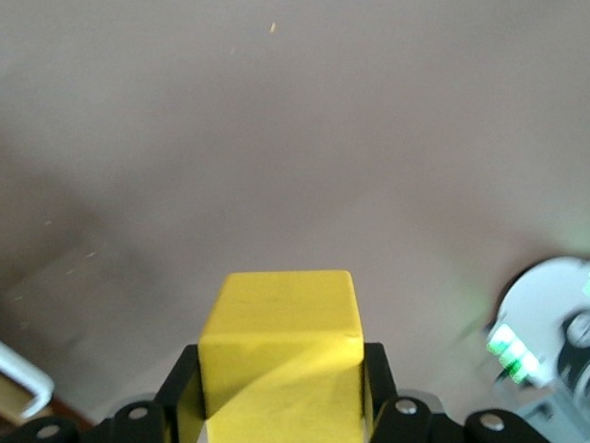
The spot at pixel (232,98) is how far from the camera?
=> around 46.4 cm
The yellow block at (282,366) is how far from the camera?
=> around 14.0 cm
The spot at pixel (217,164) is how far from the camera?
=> around 49.3 cm
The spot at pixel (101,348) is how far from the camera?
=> around 57.8 cm
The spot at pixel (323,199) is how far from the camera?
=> around 52.6 cm
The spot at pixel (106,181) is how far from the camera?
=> around 48.6 cm
